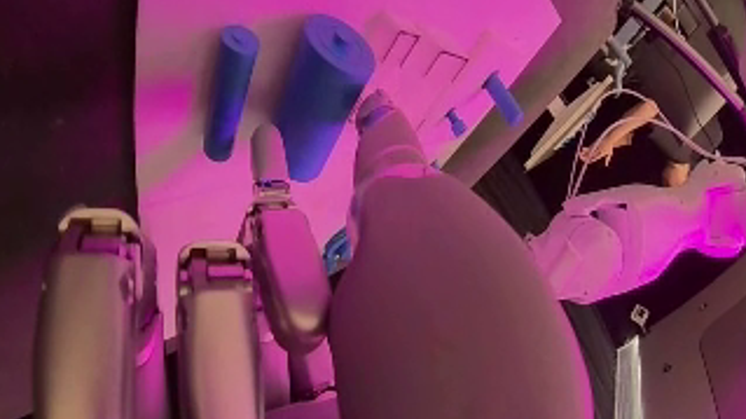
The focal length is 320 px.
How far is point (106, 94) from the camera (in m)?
0.099
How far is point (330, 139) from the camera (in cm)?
14.0
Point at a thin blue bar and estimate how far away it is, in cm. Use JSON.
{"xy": [232, 90], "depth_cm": 11.0}
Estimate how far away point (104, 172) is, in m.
0.122
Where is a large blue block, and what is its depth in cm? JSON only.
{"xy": [326, 76], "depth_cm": 11.7}
